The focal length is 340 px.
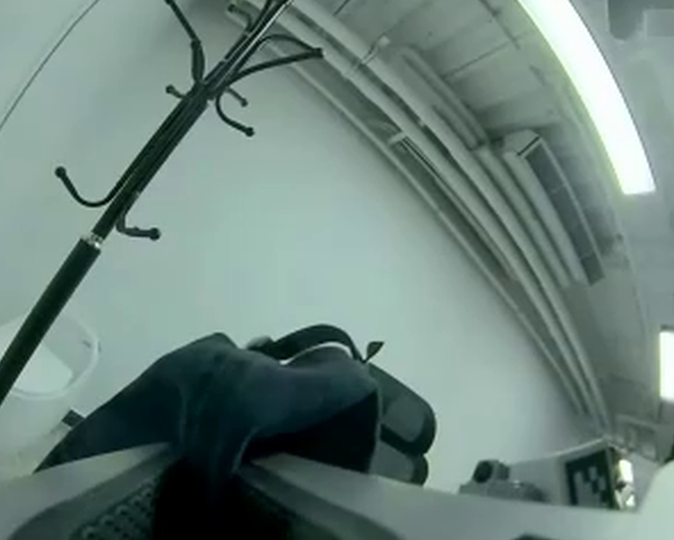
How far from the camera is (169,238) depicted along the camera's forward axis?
167.9cm

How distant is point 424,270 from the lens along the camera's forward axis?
258.7 centimetres

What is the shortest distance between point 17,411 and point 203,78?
119.9 centimetres

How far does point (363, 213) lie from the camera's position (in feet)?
7.548

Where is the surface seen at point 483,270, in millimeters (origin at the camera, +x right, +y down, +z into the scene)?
(1165, 0, 2881)

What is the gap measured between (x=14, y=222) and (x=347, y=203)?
1969 mm

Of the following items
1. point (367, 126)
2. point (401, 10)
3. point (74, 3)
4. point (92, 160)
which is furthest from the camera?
point (367, 126)

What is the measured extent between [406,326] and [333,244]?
2.663ft

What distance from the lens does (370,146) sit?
2.323 meters

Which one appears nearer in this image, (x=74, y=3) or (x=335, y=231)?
(x=74, y=3)

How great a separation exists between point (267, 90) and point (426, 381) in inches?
90.27

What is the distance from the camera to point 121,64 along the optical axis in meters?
1.360

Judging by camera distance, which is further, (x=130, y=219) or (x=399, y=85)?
(x=399, y=85)

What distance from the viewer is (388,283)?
2.422 meters

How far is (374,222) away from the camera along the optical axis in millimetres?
2348

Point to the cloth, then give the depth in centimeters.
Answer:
(244,395), 9.4 centimeters

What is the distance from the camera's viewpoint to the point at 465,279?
9.232 ft

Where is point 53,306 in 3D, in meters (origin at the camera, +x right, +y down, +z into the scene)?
(-0.510, 0.072, 0.482)
